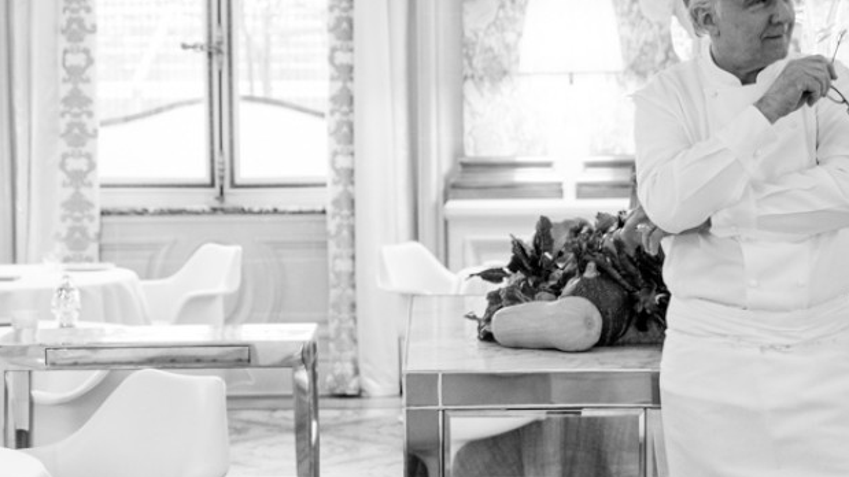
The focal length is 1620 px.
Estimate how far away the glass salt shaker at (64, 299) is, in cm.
461.3
